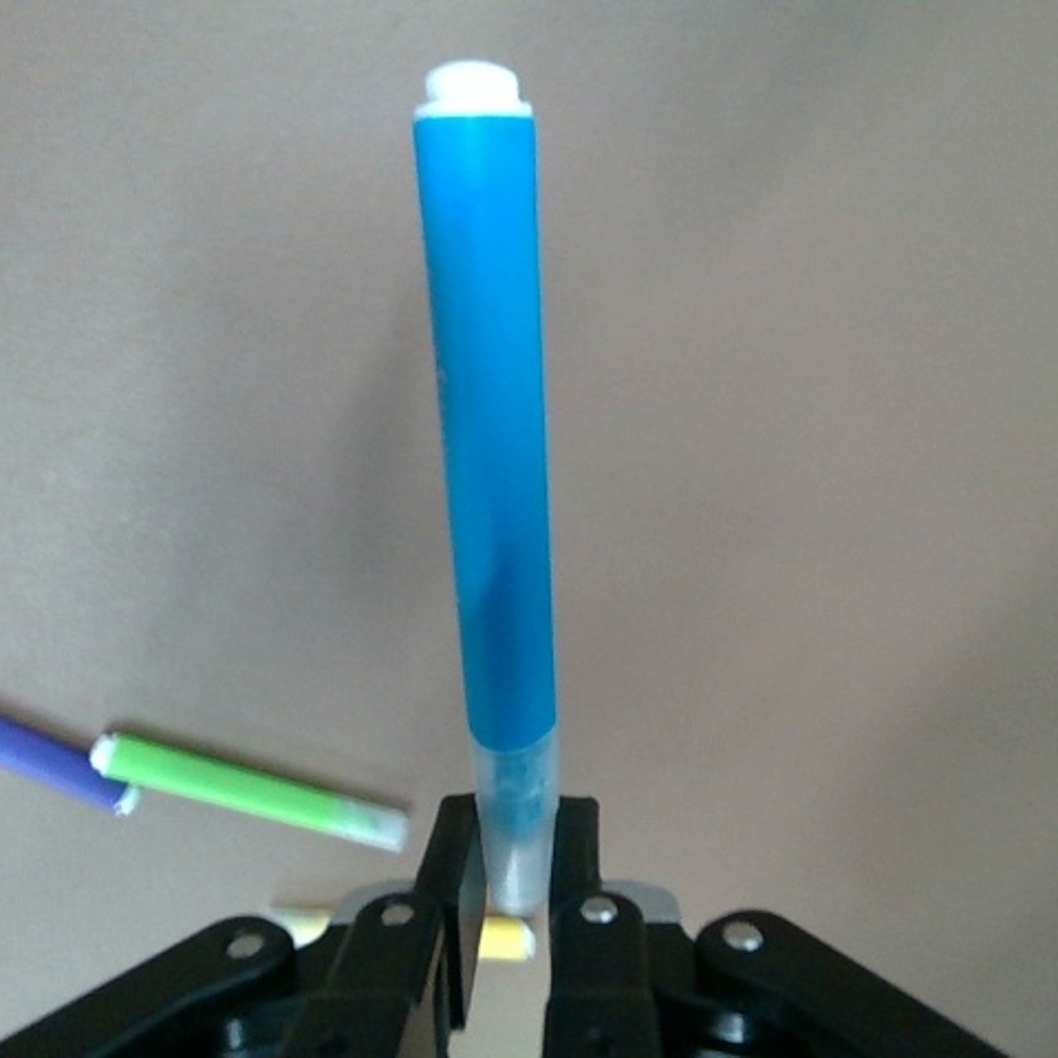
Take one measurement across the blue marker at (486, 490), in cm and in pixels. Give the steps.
Physical size ≈ 1.3 cm
Edge pixels: (448, 492), (550, 488)
Size in the image = √((550 - 448)² + (492 - 488)²) = 102 px
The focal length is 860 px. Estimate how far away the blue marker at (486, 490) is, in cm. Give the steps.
Distance = focal length · physical size / size in the image = 860 · 1.3 / 102 = 11.0 cm
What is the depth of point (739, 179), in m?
0.28
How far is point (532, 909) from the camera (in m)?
0.16
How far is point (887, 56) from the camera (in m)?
0.27
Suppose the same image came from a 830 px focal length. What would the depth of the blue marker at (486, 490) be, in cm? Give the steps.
Distance = focal length · physical size / size in the image = 830 · 1.3 / 102 = 10.6 cm
